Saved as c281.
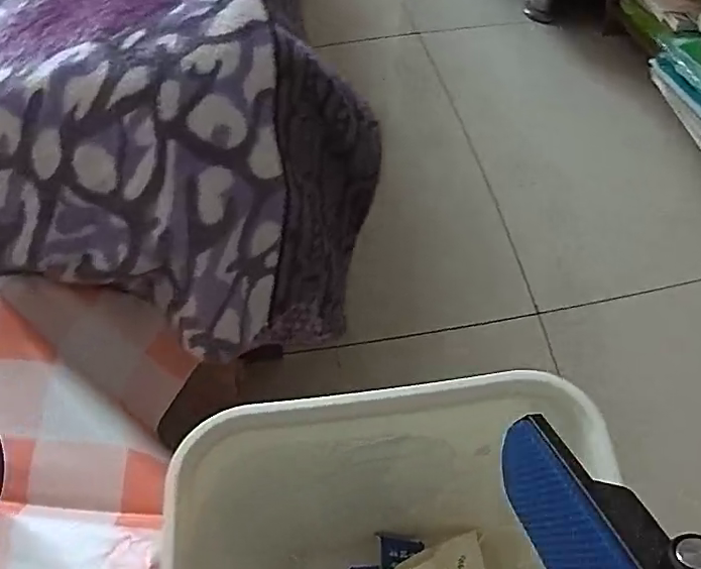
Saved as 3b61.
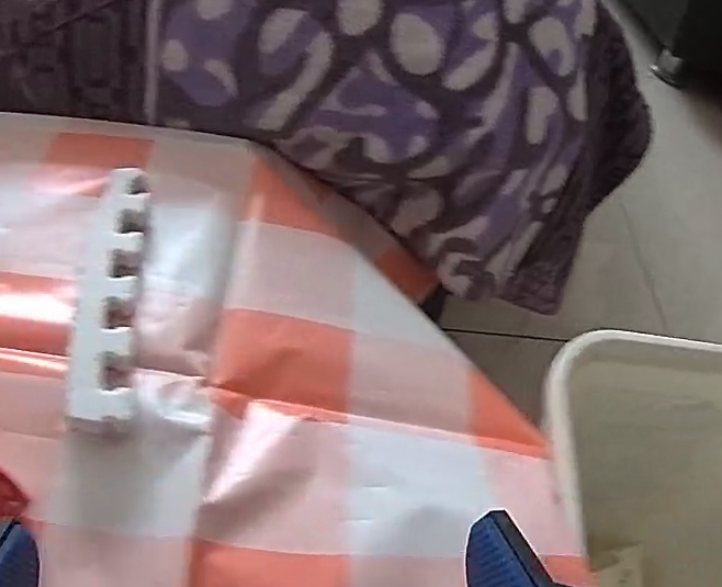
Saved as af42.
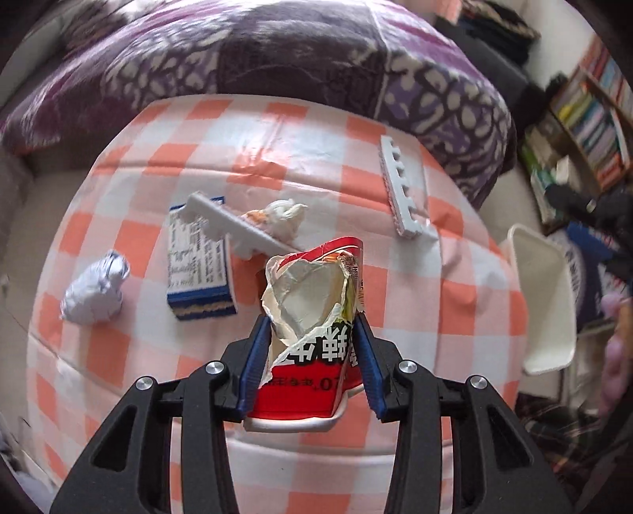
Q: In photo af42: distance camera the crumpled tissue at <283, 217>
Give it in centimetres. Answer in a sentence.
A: Its depth is about 18.2 cm.
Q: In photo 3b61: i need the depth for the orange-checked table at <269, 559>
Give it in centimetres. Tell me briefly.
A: Maybe 21.7 cm.
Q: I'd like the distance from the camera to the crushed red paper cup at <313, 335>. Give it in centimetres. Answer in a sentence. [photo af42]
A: That's 9.9 cm.
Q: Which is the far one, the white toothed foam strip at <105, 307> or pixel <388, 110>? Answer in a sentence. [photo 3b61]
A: It would be pixel <388, 110>.
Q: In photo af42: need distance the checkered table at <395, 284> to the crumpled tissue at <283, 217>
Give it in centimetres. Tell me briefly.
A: ~11.8 cm
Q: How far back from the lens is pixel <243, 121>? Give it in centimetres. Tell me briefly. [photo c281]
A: Somewhere near 39.5 cm.
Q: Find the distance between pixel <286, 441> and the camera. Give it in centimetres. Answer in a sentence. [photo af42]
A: Pixel <286, 441> sits about 15.9 cm away.
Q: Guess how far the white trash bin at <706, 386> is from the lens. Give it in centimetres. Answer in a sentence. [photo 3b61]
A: It's roughly 33.2 cm from the lens.
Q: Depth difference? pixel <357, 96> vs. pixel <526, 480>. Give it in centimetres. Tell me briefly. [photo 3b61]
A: Just about 12.8 cm.
